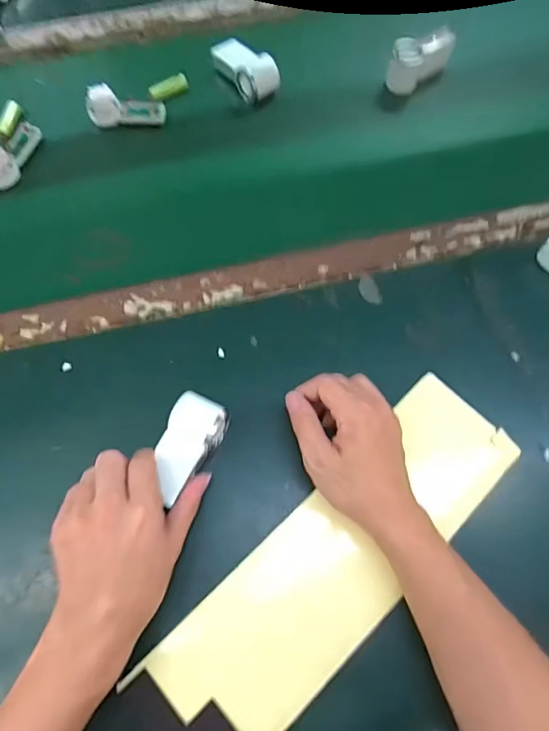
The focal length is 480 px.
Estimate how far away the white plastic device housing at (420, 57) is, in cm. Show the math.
Endpoints: (385, 84), (454, 33)
Real size: about 11.0 cm
Size in pixels = sqrt((454 - 385)^2 + (84 - 33)^2) = 86 px
Distance from the camera = focal length * real size / size in pixels = 480 * 11.0 / 86 = 61.4 cm
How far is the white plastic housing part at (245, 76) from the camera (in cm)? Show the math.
Endpoints: (224, 40), (272, 95)
Real size: about 9.4 cm
Size in pixels = sqrt((272 - 224)^2 + (95 - 40)^2) = 73 px
Distance from the camera = focal length * real size / size in pixels = 480 * 9.4 / 73 = 61.8 cm
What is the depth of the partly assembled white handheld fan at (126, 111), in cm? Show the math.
Endpoints: (85, 107), (164, 104)
Real size: about 9.8 cm
Size in pixels = sqrt((164 - 85)^2 + (107 - 104)^2) = 79 px
Distance from the camera = focal length * real size / size in pixels = 480 * 9.8 / 79 = 59.5 cm
